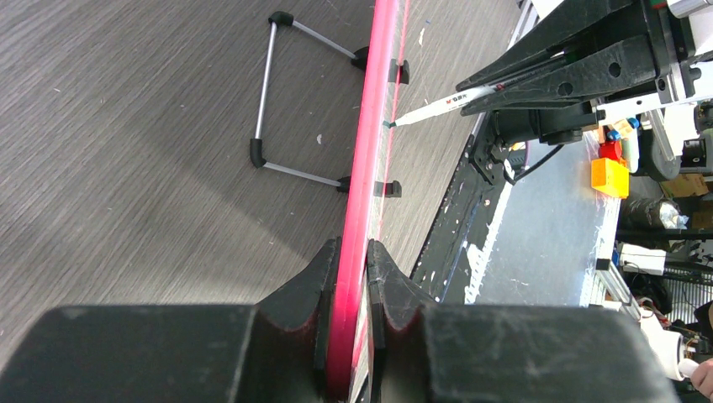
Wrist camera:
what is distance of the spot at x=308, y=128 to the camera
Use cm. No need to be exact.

36 centimetres

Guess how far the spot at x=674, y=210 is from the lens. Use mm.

2758 millimetres

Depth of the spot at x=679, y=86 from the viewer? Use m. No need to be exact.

0.17 metres

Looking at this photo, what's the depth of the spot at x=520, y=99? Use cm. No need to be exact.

23 centimetres

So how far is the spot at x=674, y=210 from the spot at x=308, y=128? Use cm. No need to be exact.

346 centimetres

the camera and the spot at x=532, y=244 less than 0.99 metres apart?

Yes

